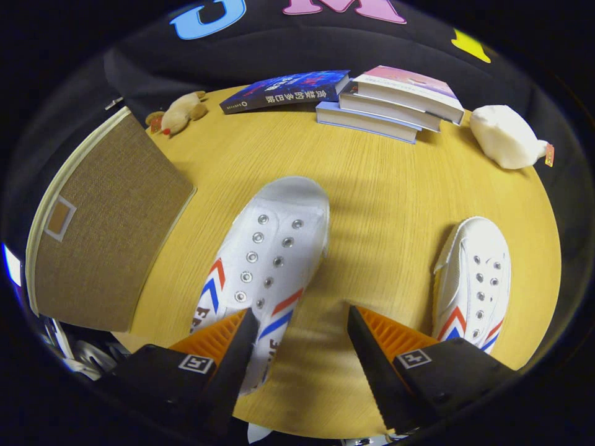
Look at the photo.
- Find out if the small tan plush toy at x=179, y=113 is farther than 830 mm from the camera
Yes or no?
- no
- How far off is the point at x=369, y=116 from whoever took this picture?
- 252 mm
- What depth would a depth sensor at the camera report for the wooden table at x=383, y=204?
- 212 mm
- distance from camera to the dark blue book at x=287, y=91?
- 291 mm
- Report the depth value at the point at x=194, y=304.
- 185 mm
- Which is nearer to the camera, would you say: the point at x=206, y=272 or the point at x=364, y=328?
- the point at x=364, y=328
